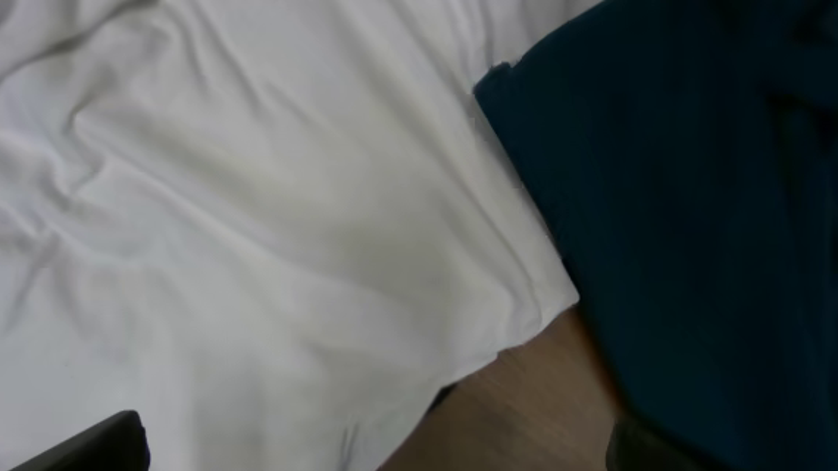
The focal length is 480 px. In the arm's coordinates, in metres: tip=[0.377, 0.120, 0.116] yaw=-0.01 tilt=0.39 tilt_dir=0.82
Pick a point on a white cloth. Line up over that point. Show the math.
White cloth: at (206, 221)
Where the gripper would land: (310, 304)
Gap right in the picture ≈ -0.038 m
Gap up in the picture ≈ 0.035 m
Picture right, in the arm's axes = (cos(yaw), sin(yaw)) = (cos(-0.01), sin(-0.01)) = (1.000, -0.010)
Picture up, in the arm's axes = (-sin(yaw), cos(yaw)) = (0.010, 1.000)
Move = gap right · picture right + gap up · picture up = -0.038 · (1.000, -0.010) + 0.035 · (0.010, 1.000) = (-0.038, 0.035) m
New position = tip + move = (0.377, 0.120) + (-0.038, 0.035) = (0.339, 0.155) m
Length of the move = √((-0.038)² + 0.035²) = 0.052 m
Lined up before moving (within 0.02 m)? 0.052 ≥ 0.02, so no
